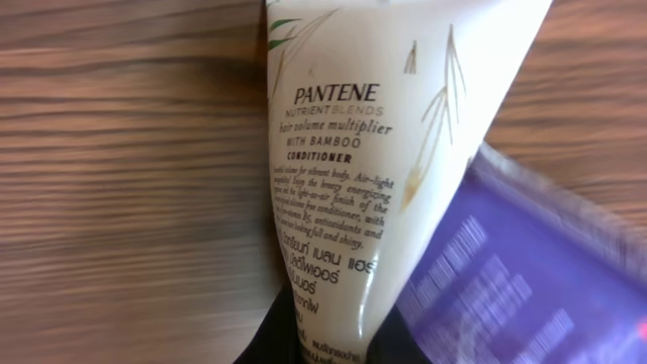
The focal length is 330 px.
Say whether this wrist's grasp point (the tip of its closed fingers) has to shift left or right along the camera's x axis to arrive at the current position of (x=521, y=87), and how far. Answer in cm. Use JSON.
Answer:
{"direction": "right", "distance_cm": 8.1}

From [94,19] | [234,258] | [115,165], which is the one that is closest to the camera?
[94,19]

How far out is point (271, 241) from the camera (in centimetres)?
15.0

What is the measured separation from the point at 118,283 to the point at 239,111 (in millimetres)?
101

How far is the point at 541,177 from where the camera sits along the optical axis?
15.0 cm

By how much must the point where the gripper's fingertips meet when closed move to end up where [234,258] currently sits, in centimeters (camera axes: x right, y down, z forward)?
(-4.1, 0.1, 5.7)

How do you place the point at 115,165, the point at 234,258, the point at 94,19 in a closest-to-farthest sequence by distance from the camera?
the point at 94,19, the point at 115,165, the point at 234,258

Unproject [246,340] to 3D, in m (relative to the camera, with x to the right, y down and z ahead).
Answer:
(-0.042, 0.083, 0.173)

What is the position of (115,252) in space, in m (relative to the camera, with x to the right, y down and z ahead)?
(-0.093, 0.031, 0.145)

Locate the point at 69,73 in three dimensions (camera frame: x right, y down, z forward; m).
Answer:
(-0.091, -0.039, 0.116)

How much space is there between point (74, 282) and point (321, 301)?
0.471ft

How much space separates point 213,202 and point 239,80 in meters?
0.052

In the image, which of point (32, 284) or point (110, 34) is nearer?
point (110, 34)

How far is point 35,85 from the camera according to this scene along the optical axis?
0.381ft

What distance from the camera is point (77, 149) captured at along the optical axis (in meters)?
0.126

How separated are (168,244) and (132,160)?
40mm

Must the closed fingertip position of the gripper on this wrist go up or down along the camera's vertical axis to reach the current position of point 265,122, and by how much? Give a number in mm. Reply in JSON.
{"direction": "up", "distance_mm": 57}

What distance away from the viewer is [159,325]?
16.4 centimetres

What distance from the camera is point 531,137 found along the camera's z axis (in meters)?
0.141

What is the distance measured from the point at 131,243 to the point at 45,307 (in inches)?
2.27

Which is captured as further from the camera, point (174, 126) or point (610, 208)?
point (610, 208)

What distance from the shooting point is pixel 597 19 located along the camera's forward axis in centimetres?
12.5

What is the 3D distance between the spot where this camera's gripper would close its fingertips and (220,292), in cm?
8.3

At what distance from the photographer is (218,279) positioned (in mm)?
156

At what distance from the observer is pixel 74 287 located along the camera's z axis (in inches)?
5.94

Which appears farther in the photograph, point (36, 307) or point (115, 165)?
point (36, 307)

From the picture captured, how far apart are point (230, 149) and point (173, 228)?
0.149 ft
